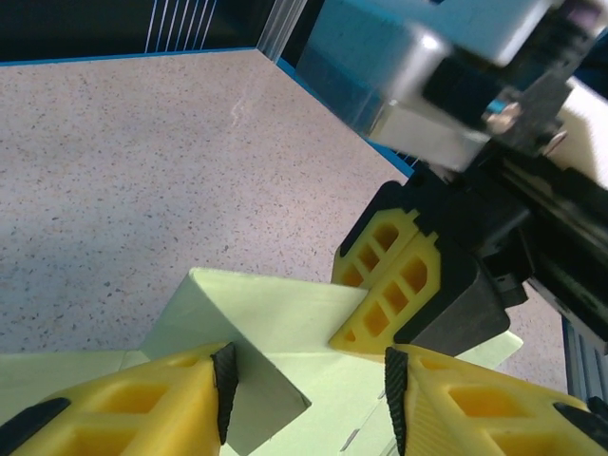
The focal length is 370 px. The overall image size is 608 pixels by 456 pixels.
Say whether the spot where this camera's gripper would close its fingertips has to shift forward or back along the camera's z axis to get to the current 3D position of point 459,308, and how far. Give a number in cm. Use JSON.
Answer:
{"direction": "forward", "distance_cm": 2.3}

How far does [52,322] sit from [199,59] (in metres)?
0.448

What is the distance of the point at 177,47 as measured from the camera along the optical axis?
554 mm

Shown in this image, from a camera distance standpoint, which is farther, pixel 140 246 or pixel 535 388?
pixel 140 246

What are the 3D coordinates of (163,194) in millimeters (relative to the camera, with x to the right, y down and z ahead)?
(-135, -32, 356)

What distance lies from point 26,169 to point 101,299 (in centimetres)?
13.4

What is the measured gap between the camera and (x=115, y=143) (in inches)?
14.41

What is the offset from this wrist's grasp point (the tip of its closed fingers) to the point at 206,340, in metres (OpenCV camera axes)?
(-0.027, -0.005, 0.003)

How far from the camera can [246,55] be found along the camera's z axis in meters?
0.646

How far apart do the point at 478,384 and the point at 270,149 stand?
452 mm

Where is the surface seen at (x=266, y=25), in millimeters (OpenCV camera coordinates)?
(-70, -379, 689)

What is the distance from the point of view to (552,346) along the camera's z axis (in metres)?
0.522

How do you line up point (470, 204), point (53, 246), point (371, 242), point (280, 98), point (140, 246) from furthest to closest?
1. point (280, 98)
2. point (140, 246)
3. point (53, 246)
4. point (371, 242)
5. point (470, 204)

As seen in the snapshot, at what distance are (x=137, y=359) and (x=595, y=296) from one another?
137 mm

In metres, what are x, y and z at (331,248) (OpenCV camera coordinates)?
(0.031, 0.024, 0.424)

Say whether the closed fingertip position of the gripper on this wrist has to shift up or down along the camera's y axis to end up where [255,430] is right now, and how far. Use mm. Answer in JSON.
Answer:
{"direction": "down", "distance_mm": 17}

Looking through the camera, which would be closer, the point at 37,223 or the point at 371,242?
the point at 371,242

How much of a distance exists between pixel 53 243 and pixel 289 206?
0.780 ft

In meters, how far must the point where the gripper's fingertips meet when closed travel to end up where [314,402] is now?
0.095

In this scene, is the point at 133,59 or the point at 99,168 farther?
the point at 133,59

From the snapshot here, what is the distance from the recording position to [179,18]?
0.521m

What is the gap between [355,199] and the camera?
1.694 feet

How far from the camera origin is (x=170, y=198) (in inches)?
14.05

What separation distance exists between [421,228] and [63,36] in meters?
0.474

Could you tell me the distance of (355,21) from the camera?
3.12 inches

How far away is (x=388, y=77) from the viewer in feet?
0.226

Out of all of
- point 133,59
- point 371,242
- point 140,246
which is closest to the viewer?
point 371,242
